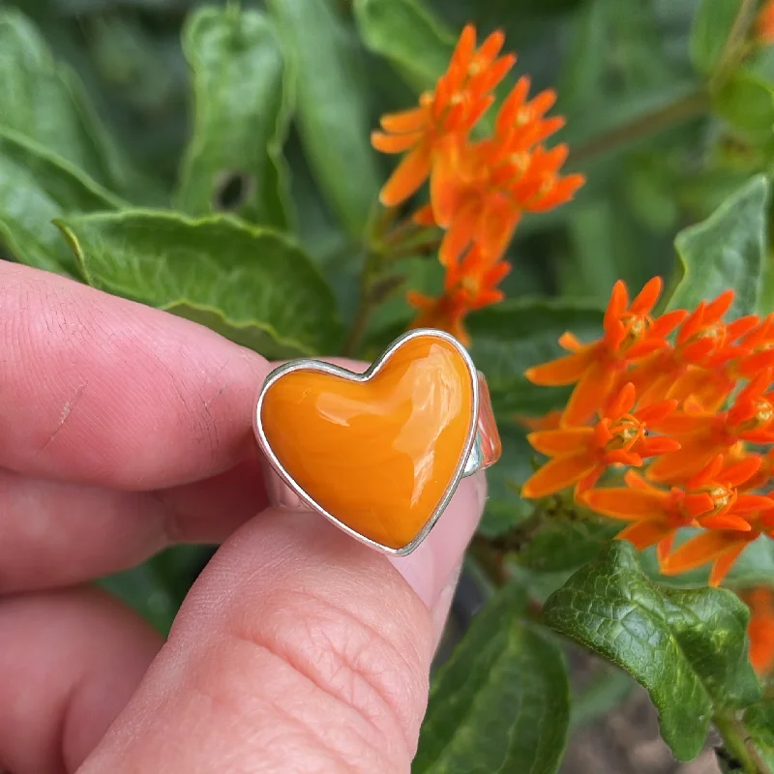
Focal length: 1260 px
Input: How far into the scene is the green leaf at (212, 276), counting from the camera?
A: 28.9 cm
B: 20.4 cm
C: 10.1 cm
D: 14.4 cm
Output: D
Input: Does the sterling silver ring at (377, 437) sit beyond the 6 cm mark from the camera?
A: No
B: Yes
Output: B
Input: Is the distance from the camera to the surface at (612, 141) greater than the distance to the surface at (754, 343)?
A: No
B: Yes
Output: B
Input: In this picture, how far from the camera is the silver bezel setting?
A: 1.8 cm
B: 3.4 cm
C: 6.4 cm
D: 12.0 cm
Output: D
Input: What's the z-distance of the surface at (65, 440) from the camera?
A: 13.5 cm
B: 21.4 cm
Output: A
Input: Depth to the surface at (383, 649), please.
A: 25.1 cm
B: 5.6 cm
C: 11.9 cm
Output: C
